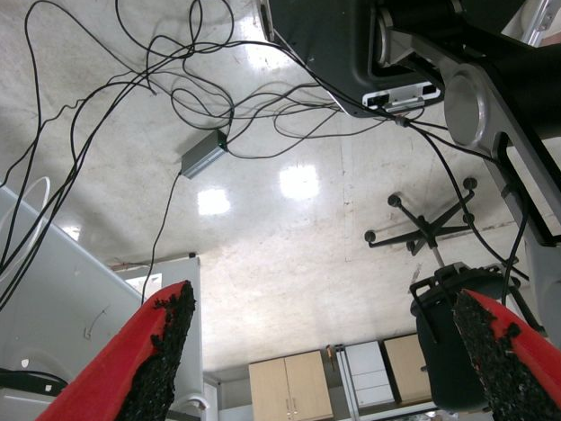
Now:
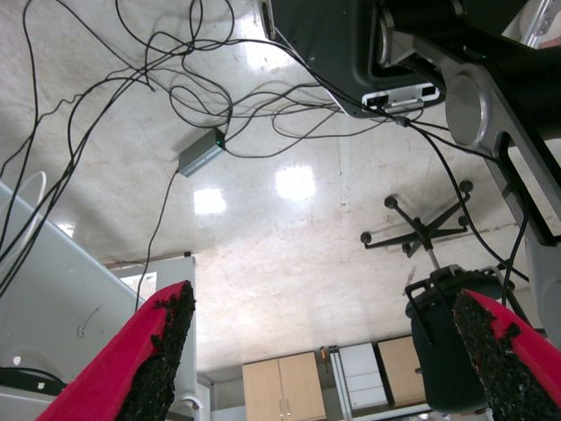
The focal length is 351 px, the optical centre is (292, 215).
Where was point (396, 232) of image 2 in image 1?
[401, 230]
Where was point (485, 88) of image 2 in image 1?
[483, 88]
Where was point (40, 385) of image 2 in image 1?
[48, 387]
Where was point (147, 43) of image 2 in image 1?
[148, 47]
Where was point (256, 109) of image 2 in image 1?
[258, 110]
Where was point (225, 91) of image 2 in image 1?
[226, 92]
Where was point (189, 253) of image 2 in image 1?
[193, 254]
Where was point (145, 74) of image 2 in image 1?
[146, 77]
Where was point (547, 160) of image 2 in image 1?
[545, 160]
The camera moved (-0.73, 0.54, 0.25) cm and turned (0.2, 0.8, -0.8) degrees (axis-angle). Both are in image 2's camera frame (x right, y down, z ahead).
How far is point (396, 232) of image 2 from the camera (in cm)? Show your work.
In image 1: (401, 230)
Lens distortion: small
With the camera's turn undone = (401, 230) rotated by (-0.2, -0.8, 0.8) degrees = (395, 233)
Disparity in x = 395 - 396 = -1 px, too small to triangulate
Depth by eye ≈ 220.9 cm
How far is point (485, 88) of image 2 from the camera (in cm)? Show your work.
In image 1: (483, 88)
Lens distortion: small
With the camera's turn undone = (483, 88) rotated by (-0.2, -0.8, 0.8) degrees = (478, 93)
Disparity in x = 478 - 485 = -7 px, too small to triangulate
Depth by eye ≈ 42.1 cm
